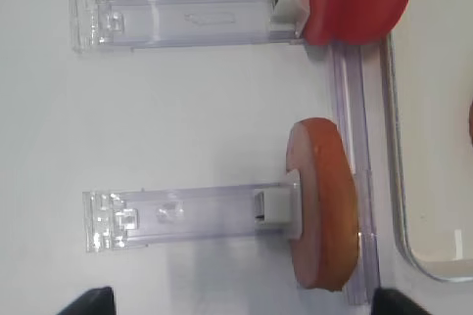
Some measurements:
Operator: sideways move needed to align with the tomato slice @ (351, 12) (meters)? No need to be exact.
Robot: Right 0.06 meters
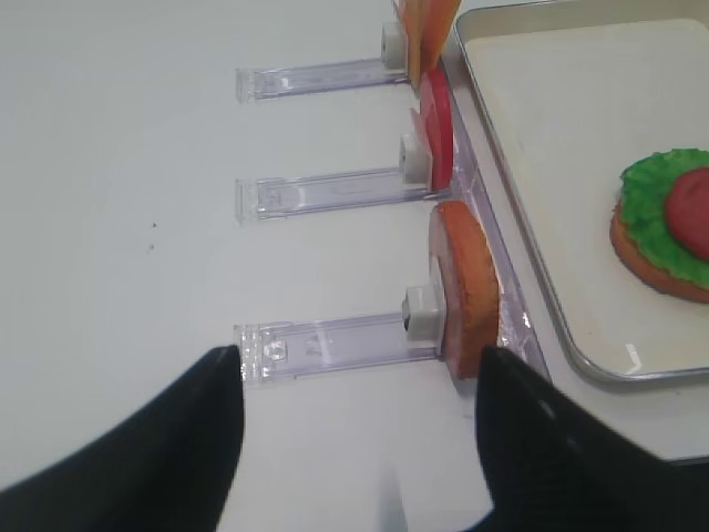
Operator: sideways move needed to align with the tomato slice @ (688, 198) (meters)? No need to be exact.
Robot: Right 0.22 meters
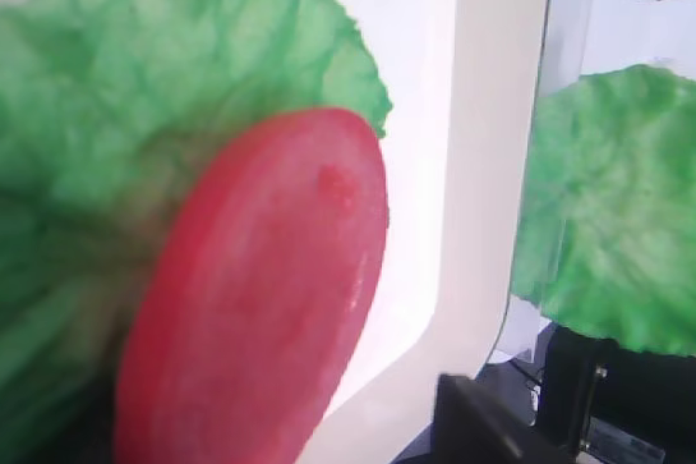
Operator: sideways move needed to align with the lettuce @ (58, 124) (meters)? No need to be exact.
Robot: Left 0.04 meters
